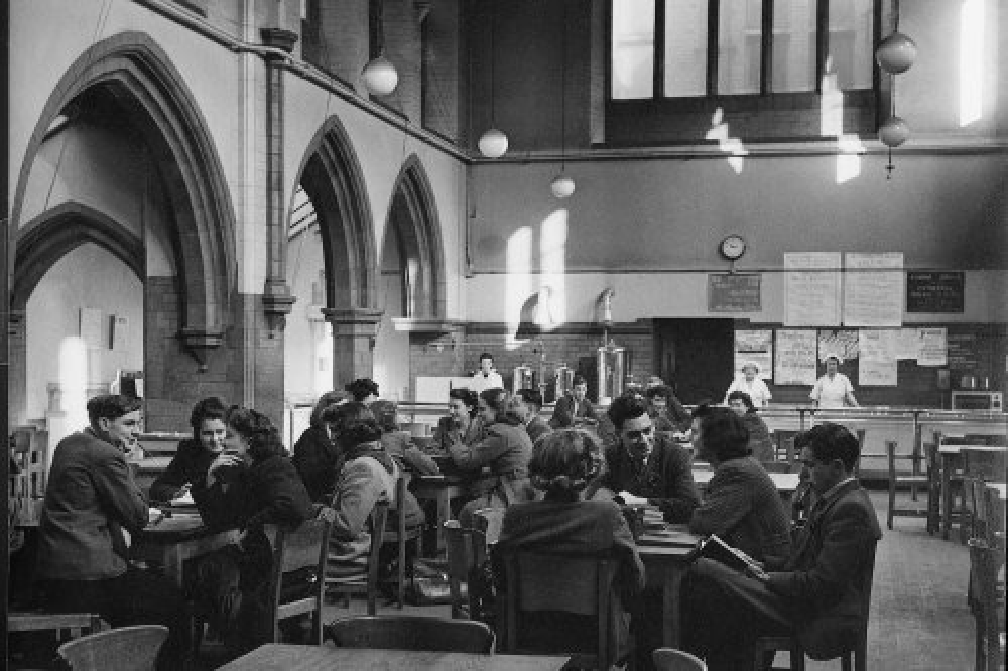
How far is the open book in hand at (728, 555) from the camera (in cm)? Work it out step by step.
Edge pixels: (698, 544), (762, 567)
Physical size ~ 27.1 cm
Size in the image = sqrt((762 - 698)**2 + (567 - 544)**2) = 68 px
Focal length ~ 1250 px
Distance from the camera = focal length * physical size / size in the image = 1250 * 27.1 / 68 = 498.2 cm
